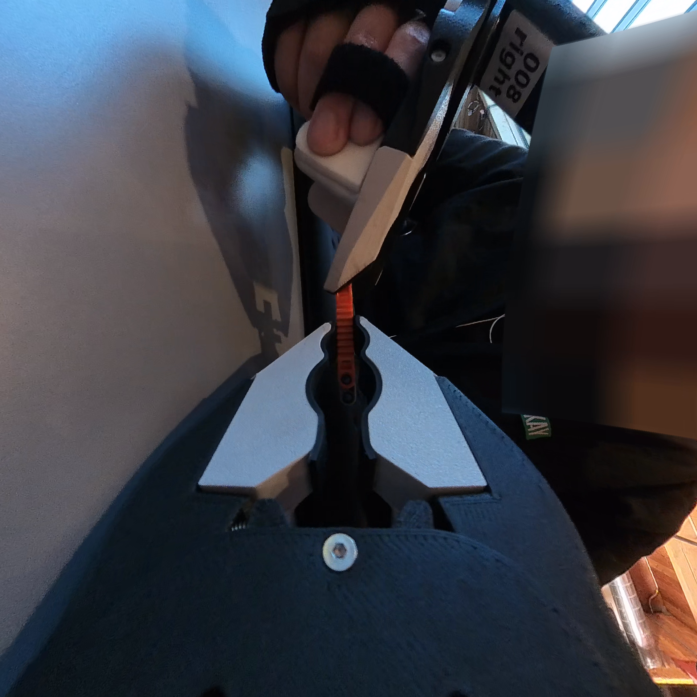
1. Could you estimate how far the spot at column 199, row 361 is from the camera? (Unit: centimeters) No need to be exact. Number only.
10
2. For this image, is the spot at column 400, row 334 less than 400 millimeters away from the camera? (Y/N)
Y
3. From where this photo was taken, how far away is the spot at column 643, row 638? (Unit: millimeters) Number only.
3480
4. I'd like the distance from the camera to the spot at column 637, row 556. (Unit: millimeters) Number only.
268
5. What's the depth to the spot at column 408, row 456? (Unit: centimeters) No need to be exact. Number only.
7
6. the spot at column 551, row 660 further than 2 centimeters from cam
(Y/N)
Y
